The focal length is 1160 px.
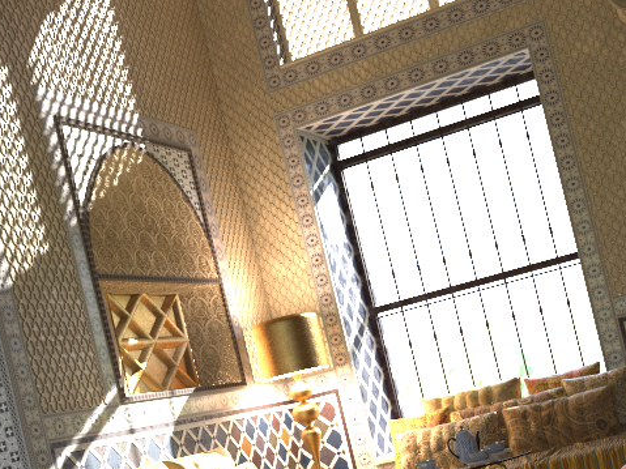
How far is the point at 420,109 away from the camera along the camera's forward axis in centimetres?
1411

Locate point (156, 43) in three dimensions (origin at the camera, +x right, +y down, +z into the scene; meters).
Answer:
(-1.69, -2.04, 13.04)

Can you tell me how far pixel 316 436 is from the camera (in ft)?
40.9

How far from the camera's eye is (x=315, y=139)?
14.2 m

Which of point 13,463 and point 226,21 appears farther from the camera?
point 226,21

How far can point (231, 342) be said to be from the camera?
41.4 feet

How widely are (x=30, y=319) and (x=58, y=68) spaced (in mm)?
2682

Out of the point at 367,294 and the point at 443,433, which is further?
the point at 367,294

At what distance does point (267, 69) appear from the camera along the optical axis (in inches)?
546

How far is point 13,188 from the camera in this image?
9.89 meters

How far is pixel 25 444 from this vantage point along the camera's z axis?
8.92m

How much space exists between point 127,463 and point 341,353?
12.4ft

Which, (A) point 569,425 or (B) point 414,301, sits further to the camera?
(B) point 414,301

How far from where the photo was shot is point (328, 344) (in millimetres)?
13377

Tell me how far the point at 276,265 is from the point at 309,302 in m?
0.60

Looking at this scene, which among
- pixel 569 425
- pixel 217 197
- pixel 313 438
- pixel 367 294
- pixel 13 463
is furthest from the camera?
pixel 367 294

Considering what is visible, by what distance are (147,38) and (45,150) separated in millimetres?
2800

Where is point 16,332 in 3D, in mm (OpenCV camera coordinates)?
(-2367, 787, 9313)

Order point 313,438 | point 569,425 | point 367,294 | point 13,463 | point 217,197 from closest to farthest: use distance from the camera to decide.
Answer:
1. point 13,463
2. point 569,425
3. point 313,438
4. point 217,197
5. point 367,294

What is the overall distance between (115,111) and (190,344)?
8.17 feet

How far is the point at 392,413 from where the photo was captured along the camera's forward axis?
14.0 metres

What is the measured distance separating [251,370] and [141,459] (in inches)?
105

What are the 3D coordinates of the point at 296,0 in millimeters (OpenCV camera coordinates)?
(-190, -2706, 14093)
